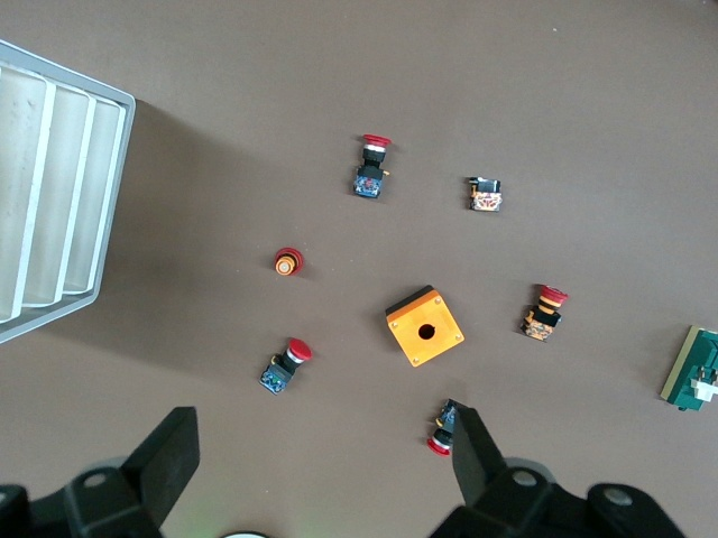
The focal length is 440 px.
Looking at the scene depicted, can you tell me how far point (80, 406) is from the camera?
2.123ft

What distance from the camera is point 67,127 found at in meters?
0.473

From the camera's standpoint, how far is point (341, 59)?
55.8cm

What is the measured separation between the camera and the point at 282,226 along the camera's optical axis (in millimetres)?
600

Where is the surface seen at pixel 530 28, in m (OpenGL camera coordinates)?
(0.217, 0.317, -0.556)

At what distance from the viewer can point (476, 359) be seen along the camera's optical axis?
0.647 m

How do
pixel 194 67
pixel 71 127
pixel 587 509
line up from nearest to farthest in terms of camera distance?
pixel 587 509 < pixel 71 127 < pixel 194 67

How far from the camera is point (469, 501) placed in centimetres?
12.8

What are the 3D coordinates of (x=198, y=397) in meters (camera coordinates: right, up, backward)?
(-0.246, -0.185, -0.649)

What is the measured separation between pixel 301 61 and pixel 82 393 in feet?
1.880

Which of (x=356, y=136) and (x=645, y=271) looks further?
(x=645, y=271)

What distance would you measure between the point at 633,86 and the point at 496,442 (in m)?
0.545

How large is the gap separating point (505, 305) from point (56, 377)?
2.192 feet

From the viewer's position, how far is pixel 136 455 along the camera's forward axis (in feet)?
0.389

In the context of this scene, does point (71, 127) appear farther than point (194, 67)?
No

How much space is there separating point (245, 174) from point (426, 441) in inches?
18.86

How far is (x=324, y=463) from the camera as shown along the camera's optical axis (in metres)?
0.677

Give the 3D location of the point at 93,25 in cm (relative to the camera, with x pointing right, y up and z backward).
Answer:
(-33.8, 31.4, -54.3)

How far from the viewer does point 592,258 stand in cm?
62.0

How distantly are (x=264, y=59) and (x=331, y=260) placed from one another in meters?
0.276

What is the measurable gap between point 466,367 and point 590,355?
0.190 metres

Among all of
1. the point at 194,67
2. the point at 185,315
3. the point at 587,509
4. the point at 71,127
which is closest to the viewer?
the point at 587,509
